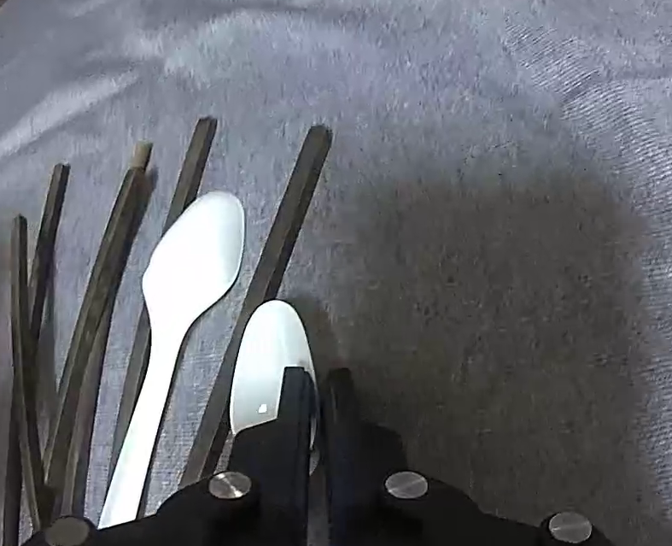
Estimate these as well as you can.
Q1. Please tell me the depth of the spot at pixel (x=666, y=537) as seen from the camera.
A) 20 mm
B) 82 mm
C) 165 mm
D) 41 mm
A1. B) 82 mm

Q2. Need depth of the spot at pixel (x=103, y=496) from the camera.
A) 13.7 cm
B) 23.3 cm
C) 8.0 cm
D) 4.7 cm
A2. A) 13.7 cm

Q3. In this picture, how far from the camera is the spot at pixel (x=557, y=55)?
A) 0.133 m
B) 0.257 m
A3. A) 0.133 m

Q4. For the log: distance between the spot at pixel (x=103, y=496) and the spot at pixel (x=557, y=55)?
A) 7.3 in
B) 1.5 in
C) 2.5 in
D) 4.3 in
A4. A) 7.3 in

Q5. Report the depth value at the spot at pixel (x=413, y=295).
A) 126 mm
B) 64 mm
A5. A) 126 mm

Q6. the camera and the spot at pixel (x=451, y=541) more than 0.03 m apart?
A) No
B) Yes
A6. B) Yes

